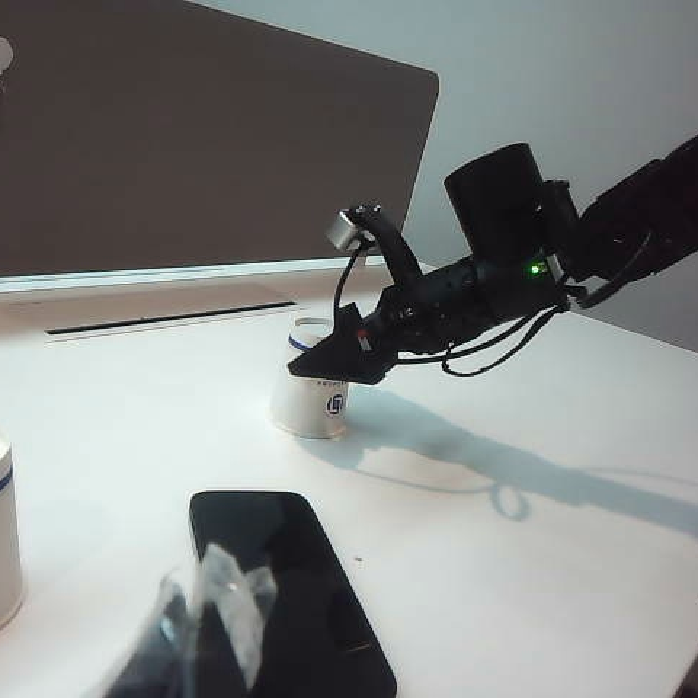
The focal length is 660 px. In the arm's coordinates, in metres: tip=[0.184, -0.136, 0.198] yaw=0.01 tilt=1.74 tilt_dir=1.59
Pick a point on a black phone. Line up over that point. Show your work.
Black phone: pixel (285, 589)
Spot straight below the gripper: below the picture
Gap right in the picture ≈ 0.044 m
Gap up in the picture ≈ 0.219 m
Picture right, in the arm's axes = (cos(yaw), sin(yaw)) = (cos(0.01), sin(0.01)) = (1.000, 0.010)
Picture up, in the arm's axes = (-sin(yaw), cos(yaw)) = (-0.010, 1.000)
Move = gap right × picture right + gap up × picture up = 0.044 × (1.000, 0.010) + 0.219 × (-0.010, 1.000) = (0.042, 0.219) m
Target = tip + move = (0.184, -0.136) + (0.042, 0.219) = (0.226, 0.083) m
Distance to move = √(0.042² + 0.219²) = 0.223 m
Lined up already (within 0.02 m)? 0.223 ≥ 0.02, so no
